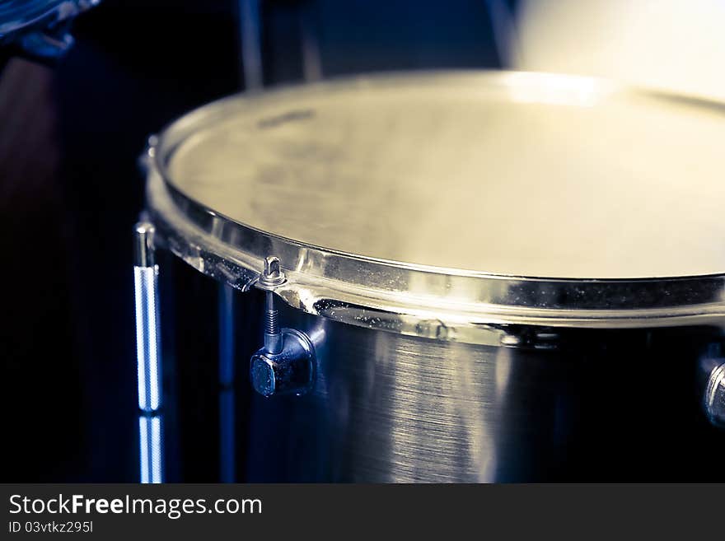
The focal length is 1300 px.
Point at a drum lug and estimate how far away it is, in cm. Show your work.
Location: (281, 347)
Opposite edges: (268, 257), (286, 394)
Span in pixels = sqrt((286 - 268)^2 + (394 - 257)^2) = 138 px
Physical span ≈ 6.1 cm
Distance from the camera = focal length * physical span / span in pixels = 1300 * 6.1 / 138 = 57.5 cm
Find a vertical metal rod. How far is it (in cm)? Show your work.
Location: (148, 355)
Opposite edges: (143, 221), (151, 481)
Span in pixels = sqrt((151 - 143)^2 + (481 - 221)^2) = 260 px
Physical span ≈ 12.7 cm
Distance from the camera = focal length * physical span / span in pixels = 1300 * 12.7 / 260 = 63.5 cm
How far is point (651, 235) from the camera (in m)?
0.620
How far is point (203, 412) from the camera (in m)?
0.676
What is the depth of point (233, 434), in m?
0.661
